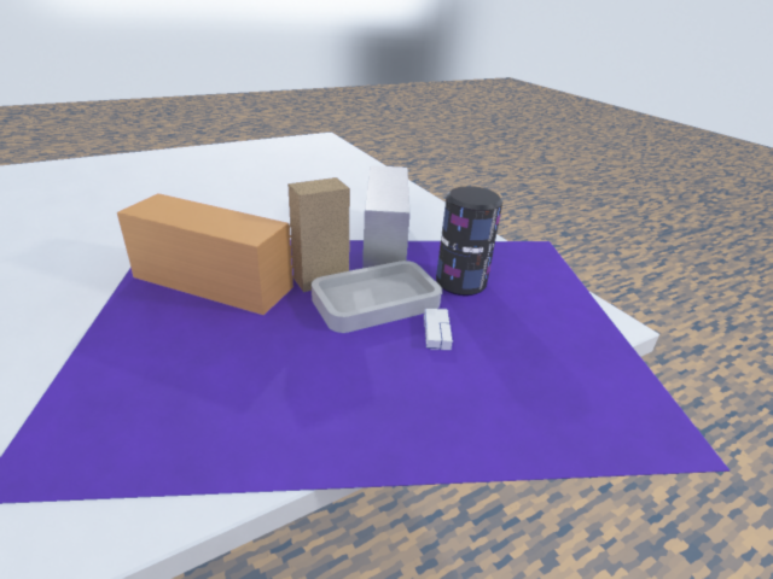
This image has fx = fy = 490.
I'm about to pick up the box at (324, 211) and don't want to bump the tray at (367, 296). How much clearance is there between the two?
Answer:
Roughly 7 millimetres
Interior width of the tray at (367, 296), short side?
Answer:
Roughly 72 millimetres
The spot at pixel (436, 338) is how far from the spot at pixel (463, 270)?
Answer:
Roughly 111 millimetres
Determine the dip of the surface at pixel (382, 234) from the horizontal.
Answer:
Roughly 90°
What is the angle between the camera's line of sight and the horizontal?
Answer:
Roughly 33°
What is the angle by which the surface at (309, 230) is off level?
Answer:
Roughly 90°
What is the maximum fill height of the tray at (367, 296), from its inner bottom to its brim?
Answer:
Roughly 13 millimetres
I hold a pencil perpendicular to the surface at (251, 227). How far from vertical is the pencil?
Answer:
Roughly 0°
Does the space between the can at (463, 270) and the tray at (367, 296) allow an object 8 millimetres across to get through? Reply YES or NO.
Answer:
YES
